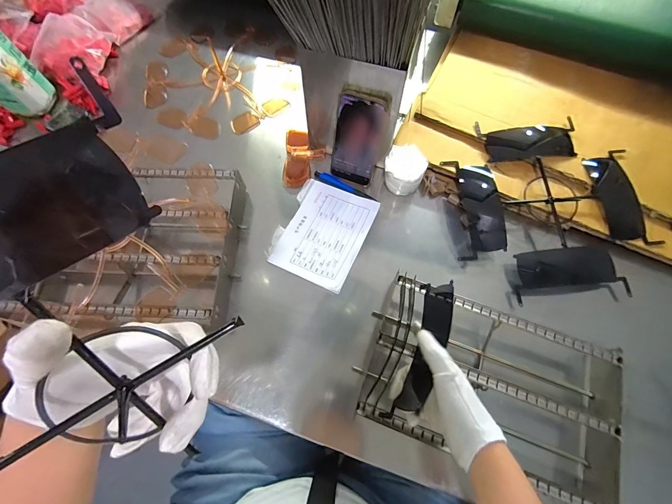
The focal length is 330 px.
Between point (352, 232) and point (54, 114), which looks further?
point (54, 114)

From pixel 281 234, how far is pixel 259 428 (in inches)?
11.44

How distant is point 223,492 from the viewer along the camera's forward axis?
422mm

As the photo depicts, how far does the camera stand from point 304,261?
0.531m

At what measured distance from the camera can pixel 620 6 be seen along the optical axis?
2.004 ft

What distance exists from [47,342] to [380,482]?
0.441 meters

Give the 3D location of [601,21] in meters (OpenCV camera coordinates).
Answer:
(0.495, -0.431, 0.616)

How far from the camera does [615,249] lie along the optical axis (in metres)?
0.539

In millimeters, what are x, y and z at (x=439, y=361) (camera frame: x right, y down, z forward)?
(105, 111, 334)

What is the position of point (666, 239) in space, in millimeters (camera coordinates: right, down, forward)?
(537, -21, 535)

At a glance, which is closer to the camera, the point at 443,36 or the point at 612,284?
the point at 612,284

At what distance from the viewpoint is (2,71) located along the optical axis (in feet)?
1.838

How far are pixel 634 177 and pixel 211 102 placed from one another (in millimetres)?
791

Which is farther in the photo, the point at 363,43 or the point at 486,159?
the point at 486,159

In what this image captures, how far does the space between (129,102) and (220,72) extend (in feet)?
0.847

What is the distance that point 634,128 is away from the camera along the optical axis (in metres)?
0.601

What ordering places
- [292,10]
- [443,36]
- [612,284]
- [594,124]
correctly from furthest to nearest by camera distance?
1. [443,36]
2. [594,124]
3. [612,284]
4. [292,10]

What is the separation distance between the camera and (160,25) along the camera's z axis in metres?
0.833

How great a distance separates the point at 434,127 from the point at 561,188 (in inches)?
9.51

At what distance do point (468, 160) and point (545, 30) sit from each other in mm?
340

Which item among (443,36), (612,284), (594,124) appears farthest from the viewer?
(443,36)

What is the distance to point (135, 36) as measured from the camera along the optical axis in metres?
0.750

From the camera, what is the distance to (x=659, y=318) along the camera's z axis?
564mm
